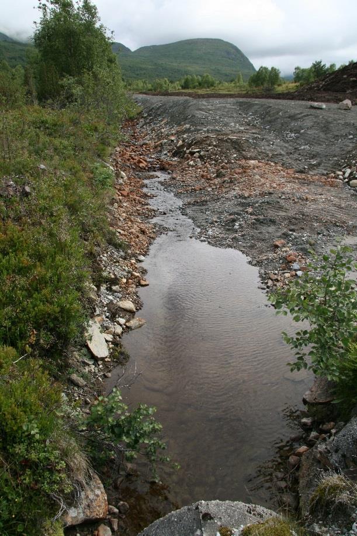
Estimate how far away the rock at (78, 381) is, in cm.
548.4
